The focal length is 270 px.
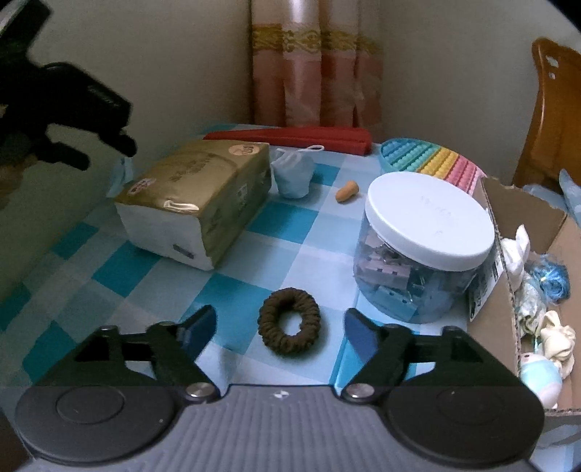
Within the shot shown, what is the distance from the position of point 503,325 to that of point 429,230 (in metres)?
0.075

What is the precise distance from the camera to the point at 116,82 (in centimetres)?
26.1

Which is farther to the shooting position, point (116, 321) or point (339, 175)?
point (339, 175)

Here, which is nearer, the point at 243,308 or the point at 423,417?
the point at 423,417

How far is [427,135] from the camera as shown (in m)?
0.928

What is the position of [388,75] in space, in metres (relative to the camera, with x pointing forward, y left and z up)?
(0.841, -0.419, 0.680)

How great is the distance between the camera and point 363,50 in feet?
1.877

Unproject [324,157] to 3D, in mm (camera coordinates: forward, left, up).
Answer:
(382, -64, 136)

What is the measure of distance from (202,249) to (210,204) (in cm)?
3.5

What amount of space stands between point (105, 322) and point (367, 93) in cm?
90.5

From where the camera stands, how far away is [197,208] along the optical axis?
0.592 feet

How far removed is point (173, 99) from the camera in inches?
14.88

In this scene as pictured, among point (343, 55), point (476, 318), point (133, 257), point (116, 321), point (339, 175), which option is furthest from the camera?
point (343, 55)

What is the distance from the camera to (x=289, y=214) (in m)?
0.276

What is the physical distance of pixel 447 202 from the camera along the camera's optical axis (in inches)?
6.62

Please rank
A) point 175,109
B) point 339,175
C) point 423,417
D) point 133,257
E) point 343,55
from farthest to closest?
point 343,55 > point 175,109 > point 339,175 > point 133,257 > point 423,417

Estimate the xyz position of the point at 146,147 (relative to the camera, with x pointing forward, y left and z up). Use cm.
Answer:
(36.2, 21.0, 15.8)

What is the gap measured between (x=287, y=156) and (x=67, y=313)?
0.267 m

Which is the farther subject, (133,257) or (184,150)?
(184,150)

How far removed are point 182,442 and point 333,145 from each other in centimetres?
41.7

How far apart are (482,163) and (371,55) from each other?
2.158 feet

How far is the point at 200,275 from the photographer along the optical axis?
0.707ft

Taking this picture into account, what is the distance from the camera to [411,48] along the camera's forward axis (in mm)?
723
